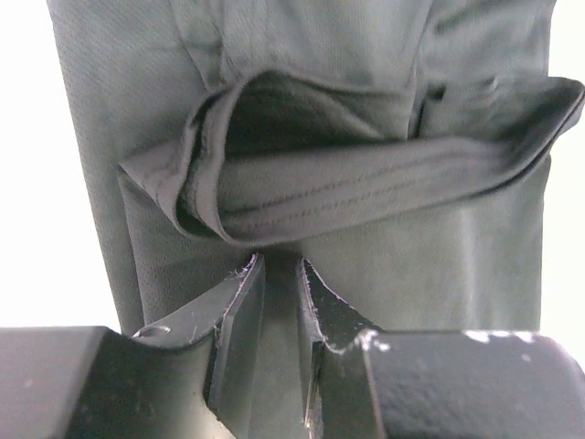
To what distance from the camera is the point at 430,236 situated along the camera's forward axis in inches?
6.96

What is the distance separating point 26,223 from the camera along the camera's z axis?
0.121 metres

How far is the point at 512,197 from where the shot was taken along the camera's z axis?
0.640ft

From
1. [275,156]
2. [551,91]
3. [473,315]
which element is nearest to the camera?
[275,156]

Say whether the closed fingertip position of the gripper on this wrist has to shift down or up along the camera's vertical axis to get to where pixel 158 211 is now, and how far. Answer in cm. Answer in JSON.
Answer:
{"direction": "up", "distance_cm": 2.1}

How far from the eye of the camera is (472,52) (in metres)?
0.162

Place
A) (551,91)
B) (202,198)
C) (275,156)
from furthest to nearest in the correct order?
(551,91)
(275,156)
(202,198)

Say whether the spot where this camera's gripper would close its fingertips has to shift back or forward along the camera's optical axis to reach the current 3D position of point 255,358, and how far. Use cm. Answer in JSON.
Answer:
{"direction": "back", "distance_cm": 2.1}

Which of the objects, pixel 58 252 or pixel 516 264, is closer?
pixel 58 252

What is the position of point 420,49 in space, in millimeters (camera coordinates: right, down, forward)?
(55, -74, 151)

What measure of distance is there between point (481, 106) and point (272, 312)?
12.8 centimetres

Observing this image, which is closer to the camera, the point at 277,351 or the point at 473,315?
the point at 277,351

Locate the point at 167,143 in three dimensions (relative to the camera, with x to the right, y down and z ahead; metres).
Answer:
(-0.043, -0.028, 0.126)

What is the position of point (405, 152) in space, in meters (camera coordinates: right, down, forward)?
(0.047, -0.029, 0.146)

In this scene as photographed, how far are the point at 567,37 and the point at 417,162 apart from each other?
0.126 meters

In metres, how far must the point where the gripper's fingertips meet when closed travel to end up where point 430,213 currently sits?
0.079

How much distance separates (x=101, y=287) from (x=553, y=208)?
0.814ft

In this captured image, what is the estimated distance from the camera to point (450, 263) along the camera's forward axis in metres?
0.185

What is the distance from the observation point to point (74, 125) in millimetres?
118

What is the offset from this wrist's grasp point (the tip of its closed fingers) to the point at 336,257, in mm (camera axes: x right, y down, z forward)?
(26, -2, 13)

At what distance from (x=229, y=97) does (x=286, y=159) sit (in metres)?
0.031

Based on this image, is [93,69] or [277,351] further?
[277,351]

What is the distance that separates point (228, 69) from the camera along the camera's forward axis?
12.6cm

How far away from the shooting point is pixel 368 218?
0.145m

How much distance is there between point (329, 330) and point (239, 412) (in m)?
0.041

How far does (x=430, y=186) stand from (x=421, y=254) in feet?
0.138

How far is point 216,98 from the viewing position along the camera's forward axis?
12.3 centimetres
